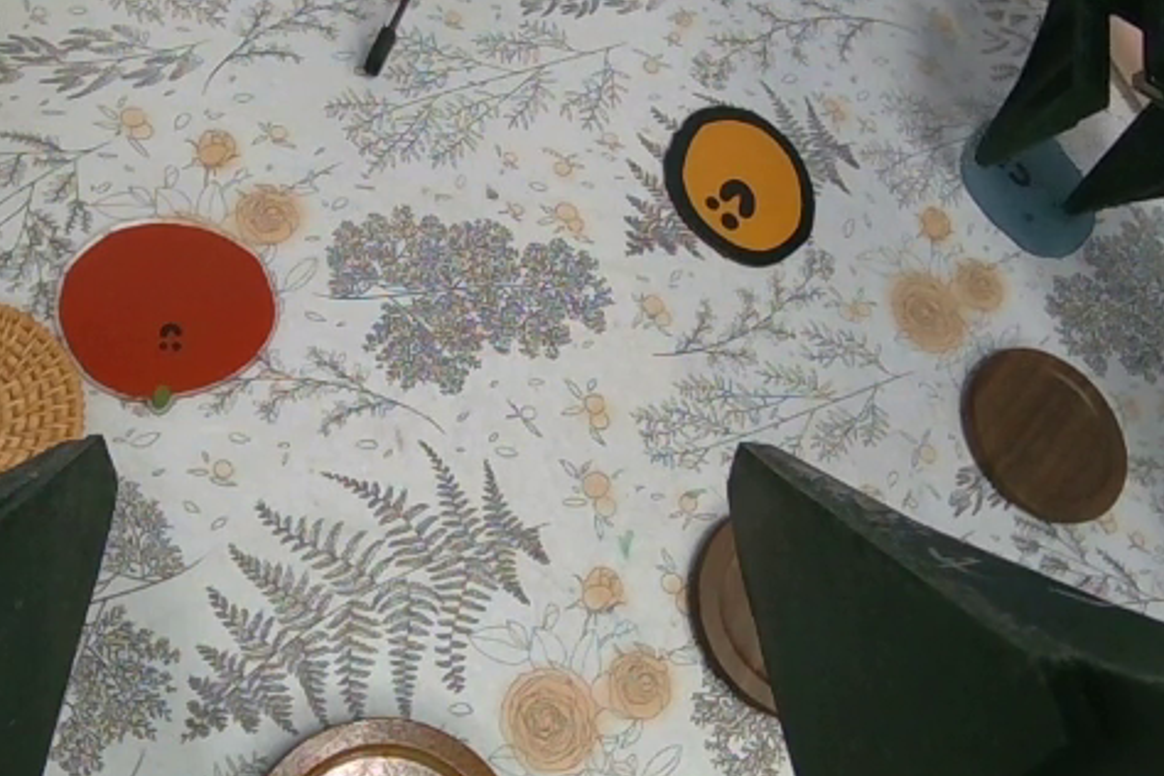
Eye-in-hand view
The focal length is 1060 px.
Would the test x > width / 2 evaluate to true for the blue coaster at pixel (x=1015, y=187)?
Yes.
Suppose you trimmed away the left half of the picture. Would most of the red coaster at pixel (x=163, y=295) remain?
No.
